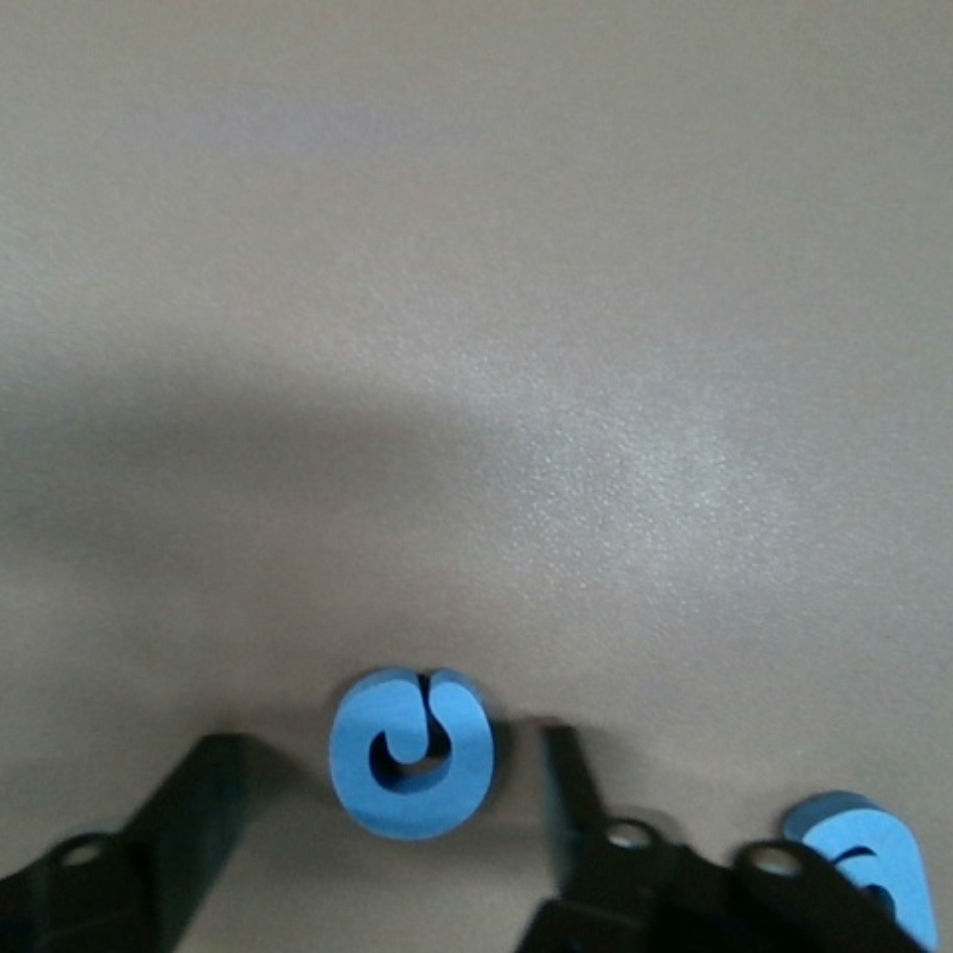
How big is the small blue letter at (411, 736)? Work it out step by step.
Physical size: about 3.2 cm
Opposite edges: (411, 672), (411, 838)
Size in pixels = 838 - 672 = 166 px
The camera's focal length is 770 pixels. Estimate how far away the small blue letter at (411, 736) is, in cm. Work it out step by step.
Distance from the camera = focal length * physical size / size in pixels = 770 * 3.2 / 166 = 14.8 cm
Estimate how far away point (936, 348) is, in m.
0.154
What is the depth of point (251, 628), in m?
0.148
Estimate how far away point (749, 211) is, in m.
0.151
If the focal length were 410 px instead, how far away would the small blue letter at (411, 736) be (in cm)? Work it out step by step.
Distance from the camera = focal length * physical size / size in pixels = 410 * 3.2 / 166 = 7.9 cm
